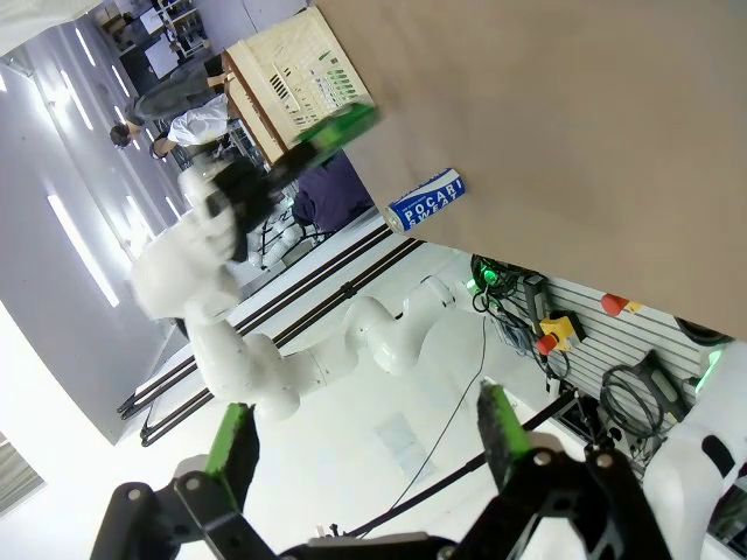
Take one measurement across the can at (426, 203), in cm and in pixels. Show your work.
Physical span ~ 4.9 cm
Opposite edges: (417, 188), (433, 214)
Apparent span = sqrt((433 - 417)**2 + (214 - 188)**2) = 31 px
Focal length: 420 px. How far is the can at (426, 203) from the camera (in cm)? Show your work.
Depth = focal length * physical span / apparent span = 420 * 4.9 / 31 = 66.4 cm
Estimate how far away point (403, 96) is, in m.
0.663
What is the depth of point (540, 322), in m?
0.919
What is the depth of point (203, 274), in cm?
52.3
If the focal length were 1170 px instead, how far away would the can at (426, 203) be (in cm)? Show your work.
Depth = focal length * physical span / apparent span = 1170 * 4.9 / 31 = 184.9 cm
